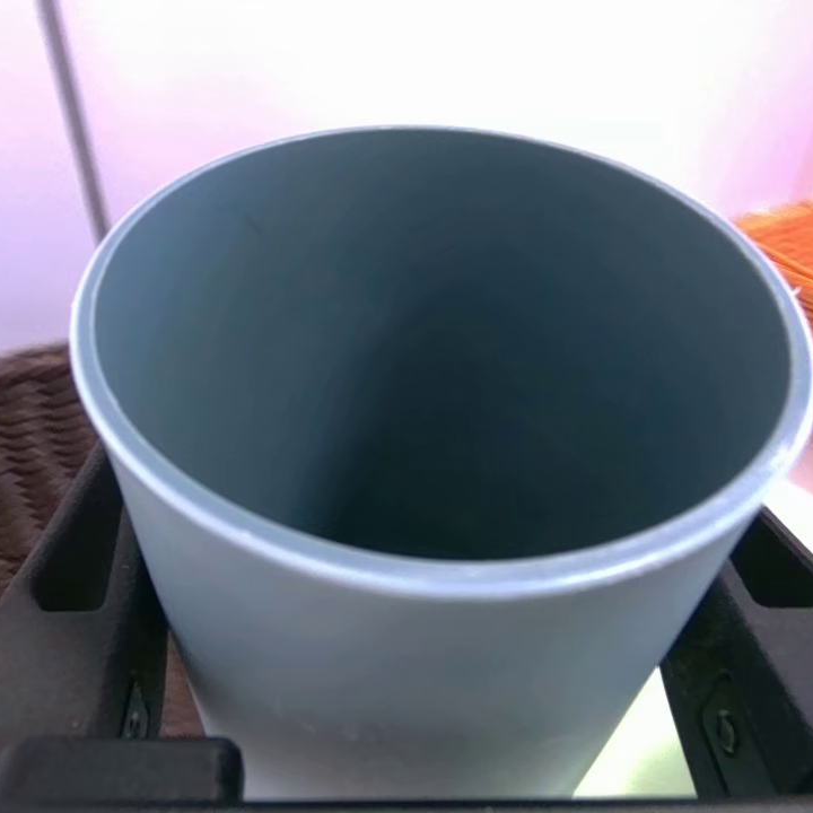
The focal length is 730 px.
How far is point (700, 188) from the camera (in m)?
0.404
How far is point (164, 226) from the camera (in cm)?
8.6
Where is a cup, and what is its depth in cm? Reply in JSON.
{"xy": [444, 363], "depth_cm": 12.1}
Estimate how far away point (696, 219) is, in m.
0.083
